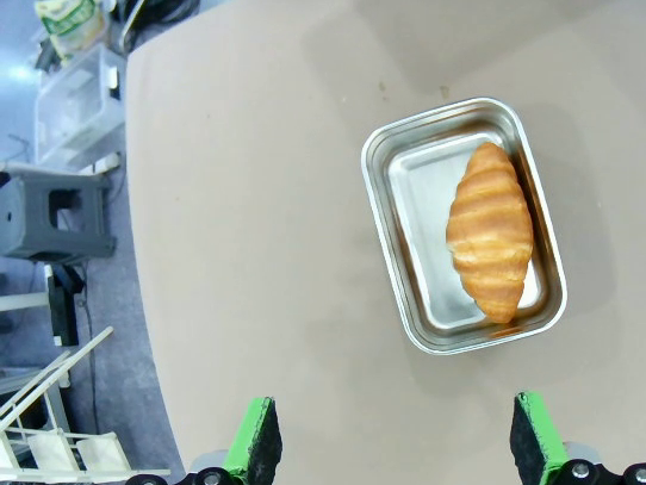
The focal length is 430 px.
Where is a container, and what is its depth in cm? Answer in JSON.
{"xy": [414, 159], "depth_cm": 37.1}
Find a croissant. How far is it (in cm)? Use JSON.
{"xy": [489, 234], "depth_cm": 32.1}
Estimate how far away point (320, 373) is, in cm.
41.3
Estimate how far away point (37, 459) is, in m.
1.084
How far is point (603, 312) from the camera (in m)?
0.348
